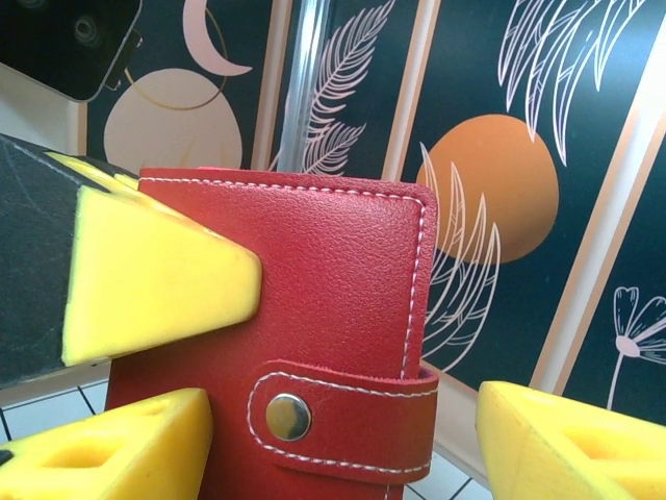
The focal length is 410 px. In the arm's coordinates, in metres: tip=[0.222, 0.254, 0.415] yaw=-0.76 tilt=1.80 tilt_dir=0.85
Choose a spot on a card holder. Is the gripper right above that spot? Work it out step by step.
Card holder: pixel (312, 302)
Spot straight below the gripper: (341, 406)
Gap right in the image ≈ -0.011 m
Gap up in the image ≈ 0.002 m
Image right, in the arm's axes = (cos(yaw), sin(yaw)) = (cos(-0.76), sin(-0.76)) = (0.725, -0.689)
Image up, in the arm's axes = (-sin(yaw), cos(yaw)) = (0.689, 0.725)
Move = gap right × image right + gap up × image up = -0.011 × (0.725, -0.689) + 0.002 × (0.689, 0.725) = (-0.007, 0.009) m
Target = tip + move = (0.222, 0.254) + (-0.007, 0.009) = (0.215, 0.263) m
Length of the move = √((-0.007)² + 0.009²) = 0.011 m
Lined up (within 0.02 m)? 0.011 < 0.02, so yes
